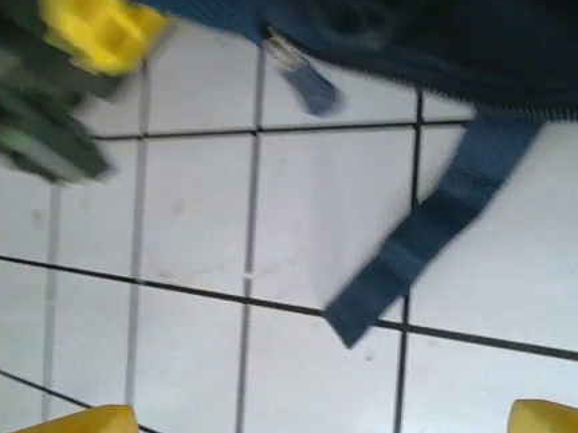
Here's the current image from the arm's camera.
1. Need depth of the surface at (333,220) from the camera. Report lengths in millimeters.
Around 282 mm
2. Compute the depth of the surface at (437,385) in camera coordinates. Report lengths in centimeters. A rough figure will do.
Around 25 cm
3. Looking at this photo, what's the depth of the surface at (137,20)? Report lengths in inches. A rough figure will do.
Around 7 in
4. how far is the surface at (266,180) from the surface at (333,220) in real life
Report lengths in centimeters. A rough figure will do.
Around 5 cm
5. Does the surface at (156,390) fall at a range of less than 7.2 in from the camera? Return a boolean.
False
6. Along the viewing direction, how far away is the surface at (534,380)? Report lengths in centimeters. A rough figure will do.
Around 22 cm
